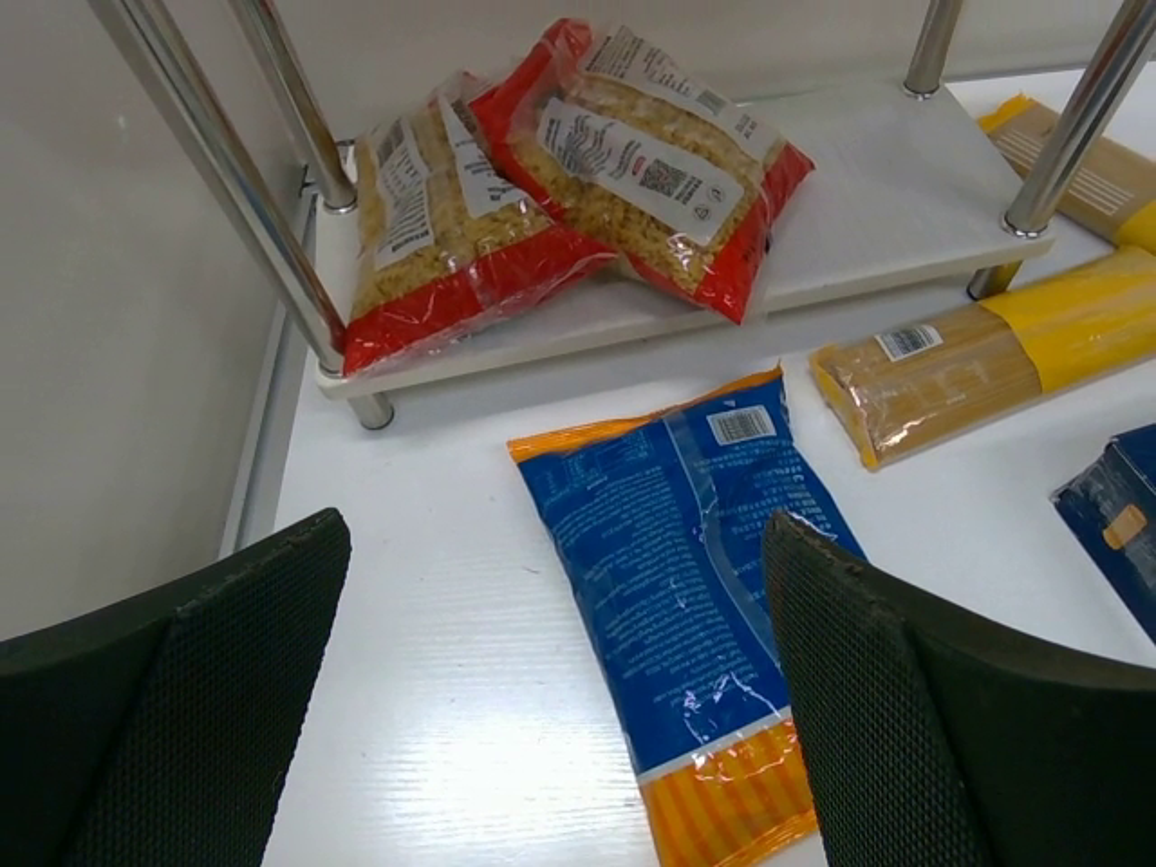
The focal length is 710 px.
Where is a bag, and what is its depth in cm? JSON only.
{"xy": [633, 152], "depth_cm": 42.3}
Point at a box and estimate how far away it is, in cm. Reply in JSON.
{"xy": [1106, 504], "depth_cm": 39.5}
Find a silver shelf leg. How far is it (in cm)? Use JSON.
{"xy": [1109, 76], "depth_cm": 37.4}
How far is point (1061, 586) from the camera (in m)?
0.411
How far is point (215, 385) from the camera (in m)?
0.536
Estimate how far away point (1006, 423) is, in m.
0.468
